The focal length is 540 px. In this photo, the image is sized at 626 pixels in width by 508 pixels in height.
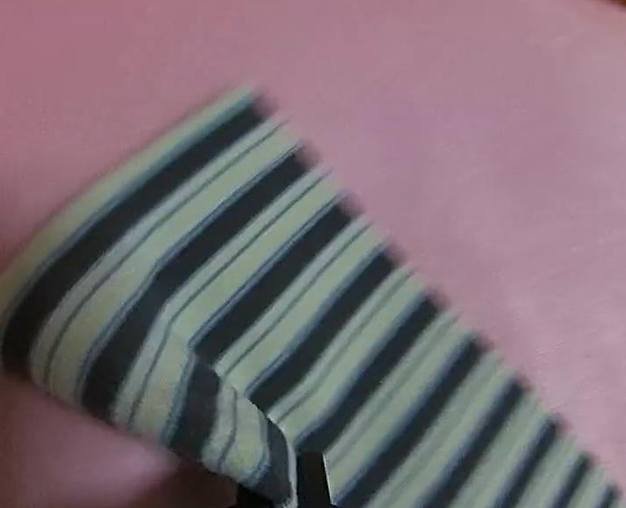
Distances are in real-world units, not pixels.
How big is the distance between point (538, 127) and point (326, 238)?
0.122 m

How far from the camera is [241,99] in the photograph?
148mm

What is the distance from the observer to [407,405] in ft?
0.429

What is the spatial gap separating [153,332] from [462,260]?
9.4 cm

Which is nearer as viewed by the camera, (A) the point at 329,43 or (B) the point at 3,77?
(B) the point at 3,77

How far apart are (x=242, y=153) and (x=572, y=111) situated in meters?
0.169

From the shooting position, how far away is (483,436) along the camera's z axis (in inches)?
5.34

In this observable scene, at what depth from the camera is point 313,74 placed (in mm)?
164

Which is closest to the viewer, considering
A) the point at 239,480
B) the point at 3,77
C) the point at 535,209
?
the point at 239,480

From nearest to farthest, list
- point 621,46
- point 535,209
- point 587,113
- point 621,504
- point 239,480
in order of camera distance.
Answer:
point 239,480 → point 621,504 → point 535,209 → point 587,113 → point 621,46

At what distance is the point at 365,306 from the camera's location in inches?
5.42

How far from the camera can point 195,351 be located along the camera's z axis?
11.5cm

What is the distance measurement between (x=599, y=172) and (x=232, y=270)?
177 millimetres

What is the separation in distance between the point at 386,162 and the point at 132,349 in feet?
0.309

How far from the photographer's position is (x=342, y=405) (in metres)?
0.125

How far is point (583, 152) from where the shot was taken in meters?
0.217

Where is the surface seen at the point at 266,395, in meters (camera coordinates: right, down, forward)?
(-0.010, 0.032, 0.119)

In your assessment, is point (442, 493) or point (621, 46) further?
point (621, 46)

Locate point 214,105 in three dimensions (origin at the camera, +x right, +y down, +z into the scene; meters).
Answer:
(-0.026, -0.041, 0.144)

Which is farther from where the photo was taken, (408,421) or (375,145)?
(375,145)

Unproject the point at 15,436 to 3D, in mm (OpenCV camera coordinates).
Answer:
(-61, 36, 94)

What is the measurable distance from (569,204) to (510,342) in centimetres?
7.4

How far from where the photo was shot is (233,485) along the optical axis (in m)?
0.107
